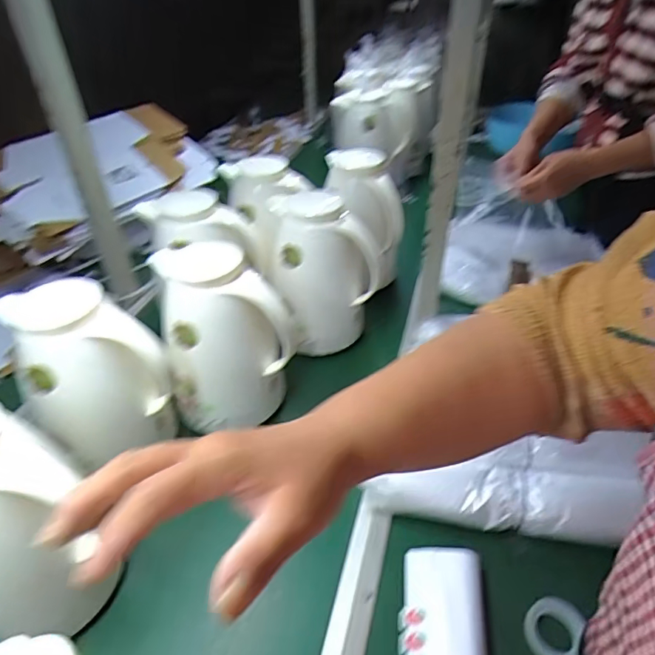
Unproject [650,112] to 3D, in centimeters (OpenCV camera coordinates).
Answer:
(61.3, -40.9, 91.7)

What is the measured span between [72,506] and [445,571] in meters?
0.423

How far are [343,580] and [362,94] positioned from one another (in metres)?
1.207

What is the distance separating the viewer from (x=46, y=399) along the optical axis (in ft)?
1.765

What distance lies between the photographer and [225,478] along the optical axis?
8.99 inches

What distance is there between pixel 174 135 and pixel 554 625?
122.9 cm

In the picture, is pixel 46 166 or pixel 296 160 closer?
pixel 46 166

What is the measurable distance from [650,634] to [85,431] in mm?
556

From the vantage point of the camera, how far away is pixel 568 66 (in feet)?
3.559

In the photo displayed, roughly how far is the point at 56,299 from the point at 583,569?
70.0 centimetres

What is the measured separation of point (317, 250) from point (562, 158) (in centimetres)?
55.1

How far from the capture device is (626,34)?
0.894 meters

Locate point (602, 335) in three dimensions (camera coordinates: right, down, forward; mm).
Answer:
(166, 5, 290)

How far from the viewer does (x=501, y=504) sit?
22.40 inches

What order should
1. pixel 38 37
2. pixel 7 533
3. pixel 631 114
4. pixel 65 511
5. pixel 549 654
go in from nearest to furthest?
pixel 65 511, pixel 7 533, pixel 549 654, pixel 38 37, pixel 631 114

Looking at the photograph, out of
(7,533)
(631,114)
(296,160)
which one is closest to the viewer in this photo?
(7,533)

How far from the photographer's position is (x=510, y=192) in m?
1.030

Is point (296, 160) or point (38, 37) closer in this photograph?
point (38, 37)

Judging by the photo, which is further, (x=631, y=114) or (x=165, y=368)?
(x=631, y=114)

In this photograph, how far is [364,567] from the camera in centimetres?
54.2

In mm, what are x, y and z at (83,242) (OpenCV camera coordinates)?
(-495, -173, 978)

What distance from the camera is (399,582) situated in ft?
1.826

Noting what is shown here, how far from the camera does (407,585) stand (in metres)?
0.522
